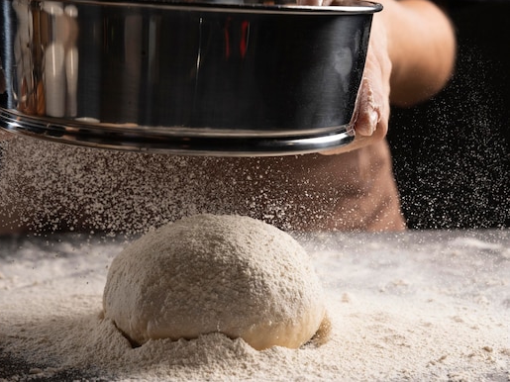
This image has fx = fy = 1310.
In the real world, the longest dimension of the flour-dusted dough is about 0.130 m.
